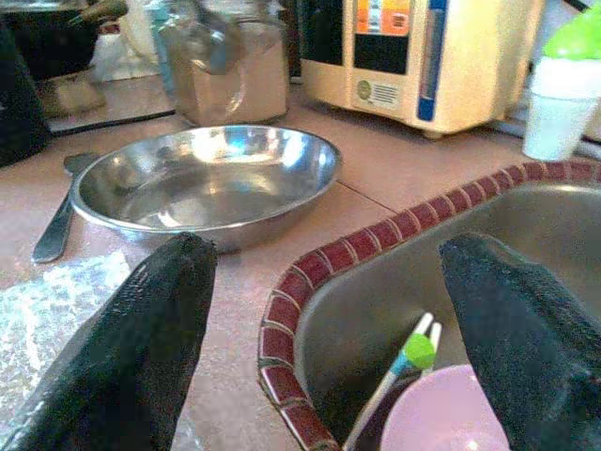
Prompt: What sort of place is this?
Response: It looks like a kitchen counter beside a sink.

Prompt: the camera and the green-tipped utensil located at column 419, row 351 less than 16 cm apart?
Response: nope

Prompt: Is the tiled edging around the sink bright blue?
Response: No, it's dark red.

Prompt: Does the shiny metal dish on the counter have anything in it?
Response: No, the metal dish looks empty.

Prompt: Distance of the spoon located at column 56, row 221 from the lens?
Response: about 26.4 cm

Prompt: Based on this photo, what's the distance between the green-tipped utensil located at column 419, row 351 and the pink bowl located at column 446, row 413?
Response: about 5.1 cm

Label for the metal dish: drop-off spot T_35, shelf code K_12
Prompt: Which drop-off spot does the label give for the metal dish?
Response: T_35

